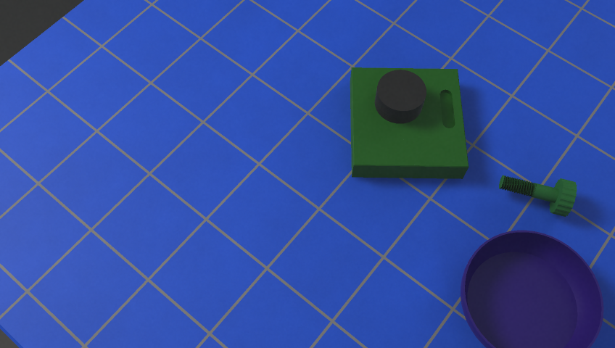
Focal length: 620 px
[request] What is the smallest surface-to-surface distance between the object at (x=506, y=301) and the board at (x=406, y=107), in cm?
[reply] 5.0 cm
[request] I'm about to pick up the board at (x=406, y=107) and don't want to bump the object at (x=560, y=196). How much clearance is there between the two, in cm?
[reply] 2.3 cm
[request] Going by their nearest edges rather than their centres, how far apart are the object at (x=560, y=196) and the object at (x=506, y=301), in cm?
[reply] 2.3 cm
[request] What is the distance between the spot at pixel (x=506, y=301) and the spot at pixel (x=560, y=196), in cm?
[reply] 7.7 cm
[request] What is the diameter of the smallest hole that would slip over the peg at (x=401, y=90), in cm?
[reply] 3.3 cm
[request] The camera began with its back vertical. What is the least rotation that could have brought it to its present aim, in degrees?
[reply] 64 deg
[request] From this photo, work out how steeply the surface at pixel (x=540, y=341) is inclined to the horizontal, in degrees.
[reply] 0 deg
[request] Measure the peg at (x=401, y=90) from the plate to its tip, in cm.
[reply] 1.6 cm
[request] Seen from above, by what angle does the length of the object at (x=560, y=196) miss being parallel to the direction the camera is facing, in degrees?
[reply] 74 deg
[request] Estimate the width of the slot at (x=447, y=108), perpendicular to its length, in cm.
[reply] 0.9 cm
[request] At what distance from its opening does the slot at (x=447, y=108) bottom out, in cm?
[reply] 0.3 cm
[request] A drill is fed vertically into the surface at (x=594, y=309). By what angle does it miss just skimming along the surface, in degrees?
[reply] 9 deg
